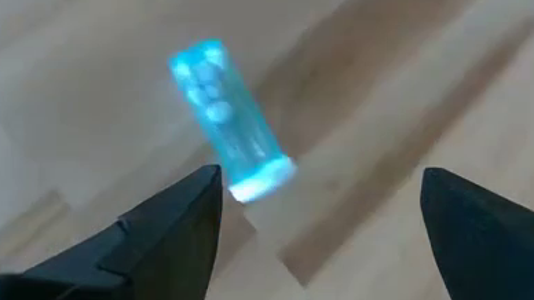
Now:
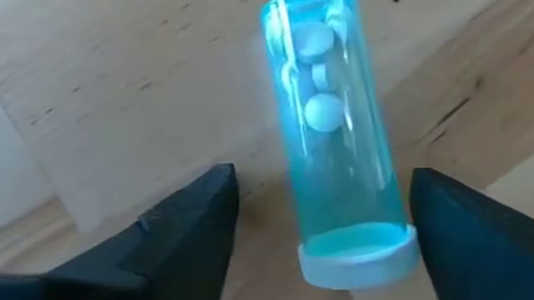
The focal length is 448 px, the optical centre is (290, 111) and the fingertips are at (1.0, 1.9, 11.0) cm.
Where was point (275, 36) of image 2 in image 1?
[181, 74]
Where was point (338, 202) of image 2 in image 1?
[245, 155]
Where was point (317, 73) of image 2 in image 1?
[210, 90]
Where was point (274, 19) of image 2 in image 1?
[179, 66]
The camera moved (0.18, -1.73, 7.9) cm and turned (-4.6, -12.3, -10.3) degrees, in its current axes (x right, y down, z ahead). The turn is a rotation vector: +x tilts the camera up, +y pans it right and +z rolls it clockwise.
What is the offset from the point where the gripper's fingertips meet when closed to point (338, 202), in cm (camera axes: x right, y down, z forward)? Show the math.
In image 1: (245, 155)
Lens distortion: small
With the camera's turn undone = (245, 155) rotated by (4.6, 12.3, 10.3) degrees = (337, 119)
Parallax in y = 119 - 202 = -83 px
Pixels from centre = 119 - 111 = 8 px
Depth = (focal length * move down - pixels from centre * move ahead) / parallax = (448 * (-1.73) - 8 * 7.9) / (-83) = (-775.04 - 63.2) / (-83) = -838.24 / (-83) = 10.1 cm
Right of the camera = (x - centre x) * depth / focal length = (338 - 290) * 10.1 / 448 = 1.1 cm
Down from the camera = (y - centre y) * depth / focal length = (202 - 111) * 10.1 / 448 = 2.1 cm
Offset = (right, down, depth) - fingertips = (1.1, 2.1, 10.1) - (1.0, 1.9, 11.0) = (0.1, 0.2, -0.9) cm
Between the fingers? yes
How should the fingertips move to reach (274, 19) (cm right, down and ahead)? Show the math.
In image 1: (179, 66)
Lens distortion: small, but the parallax is too slight for a reliable depth
Estimated depth: about 10.3 cm
Right of the camera = (x - centre x) * depth / focal length = (274 - 290) * 10.3 / 448 = -0.4 cm
Down from the camera = (y - centre y) * depth / focal length = (19 - 111) * 10.3 / 448 = -2.1 cm
Offset = (right, down, depth) - fingertips = (-0.4, -2.1, 10.3) - (1.0, 1.9, 11.0) = (-1.4, -4.0, -0.7) cm
Between the fingers? no
